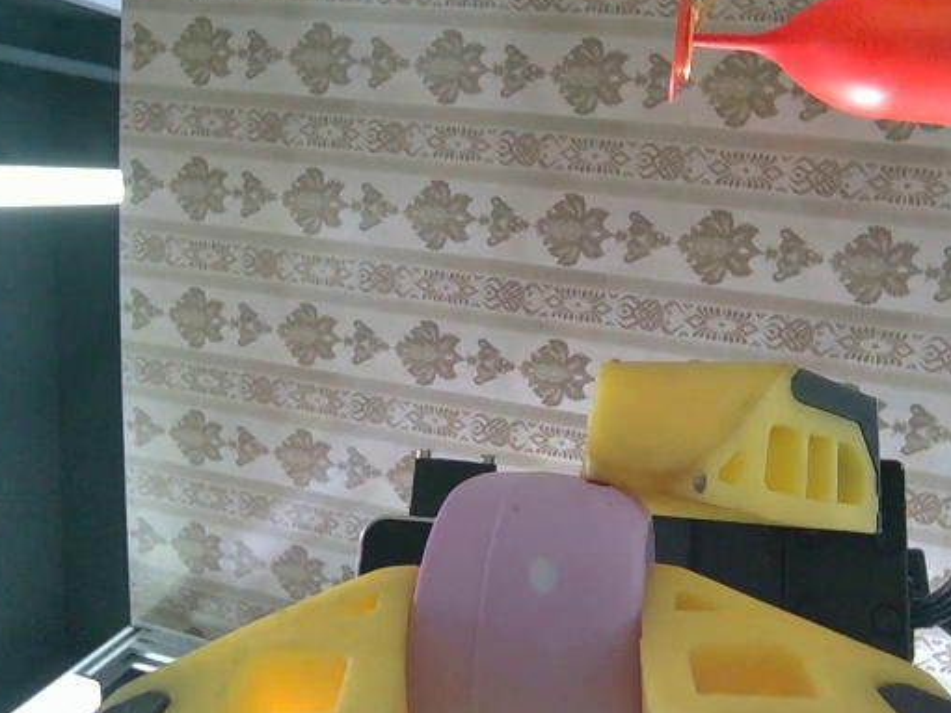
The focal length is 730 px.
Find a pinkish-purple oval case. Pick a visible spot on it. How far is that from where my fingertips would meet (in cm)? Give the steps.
Where the fingertips would meet: at (522, 605), depth ≈ 9.3 cm
Pinkish-purple oval case: at (531, 581), depth ≈ 7.6 cm
Forward = object depth - fingertip depth = 7.6 - 9.3 = -1.7 cm
Right of the fingertips ≈ 0.1 cm
Down from the fingertips ≈ -0.9 cm
Total distance = sqrt(forward^2 + right^2 + down^2) = sqrt((-1.7)^2 + 0.1^2 + (-0.9)^2) = 1.9 cm
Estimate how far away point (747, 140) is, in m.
0.644
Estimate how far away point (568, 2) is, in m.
0.664
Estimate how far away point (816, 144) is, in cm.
63.1
